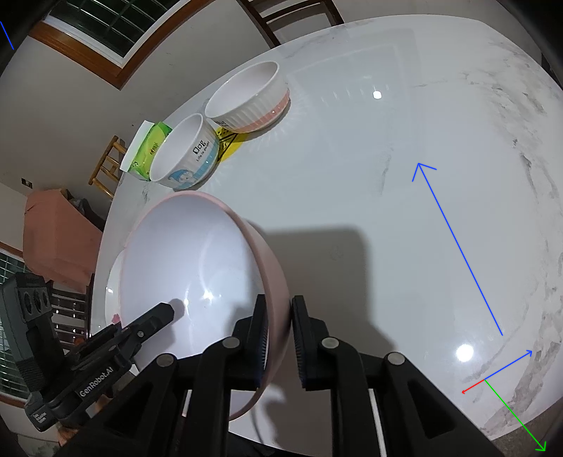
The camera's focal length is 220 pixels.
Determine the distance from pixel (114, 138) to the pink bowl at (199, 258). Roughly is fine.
60 inches

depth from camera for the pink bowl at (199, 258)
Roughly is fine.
7 inches

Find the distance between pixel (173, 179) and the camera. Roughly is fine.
10 inches

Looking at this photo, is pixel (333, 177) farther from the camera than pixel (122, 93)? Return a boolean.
false

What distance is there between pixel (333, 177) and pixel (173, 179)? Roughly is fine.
8 inches

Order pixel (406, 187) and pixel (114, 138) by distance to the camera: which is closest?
pixel (406, 187)

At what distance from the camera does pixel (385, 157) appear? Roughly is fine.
6 inches

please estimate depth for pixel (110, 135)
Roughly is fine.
41 inches

